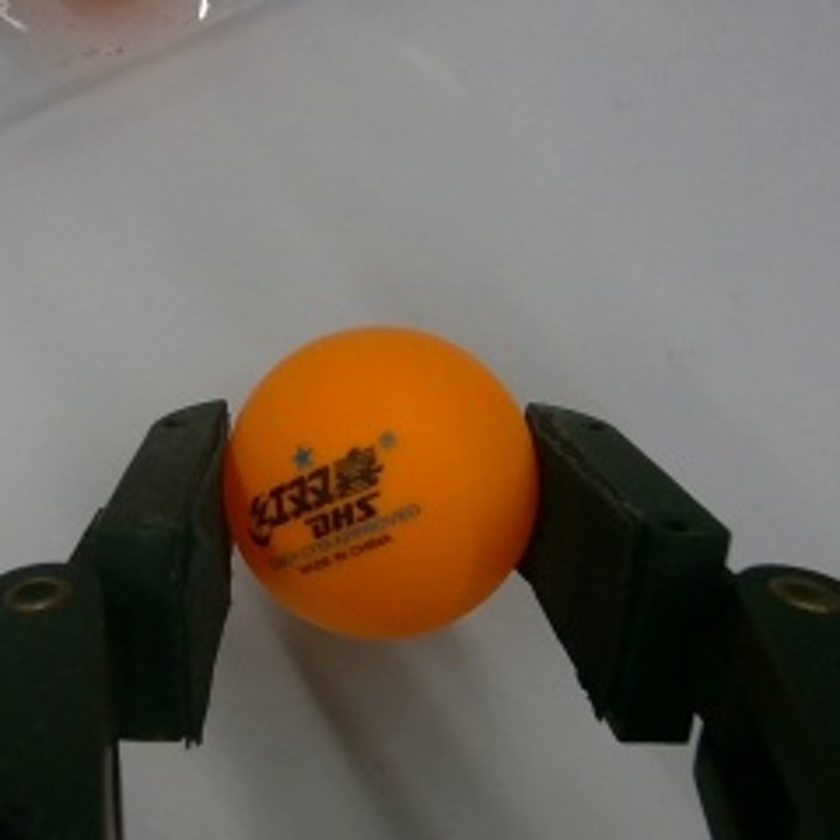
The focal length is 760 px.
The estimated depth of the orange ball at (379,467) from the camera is 6.9 centimeters.
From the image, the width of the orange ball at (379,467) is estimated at 3.2 centimeters.
